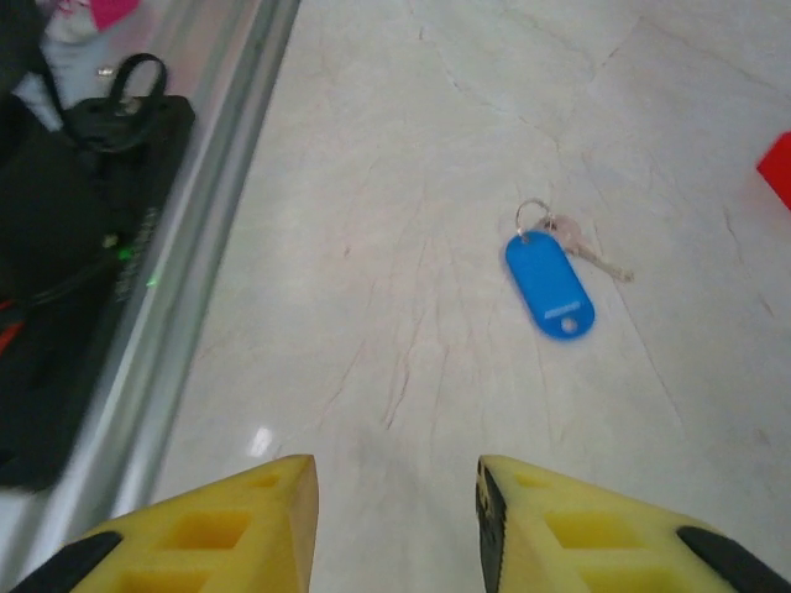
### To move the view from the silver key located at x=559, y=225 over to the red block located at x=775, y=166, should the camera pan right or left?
Right.

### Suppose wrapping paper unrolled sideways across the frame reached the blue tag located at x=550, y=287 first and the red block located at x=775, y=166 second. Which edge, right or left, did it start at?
Left.

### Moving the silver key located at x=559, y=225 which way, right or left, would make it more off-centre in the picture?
Right.

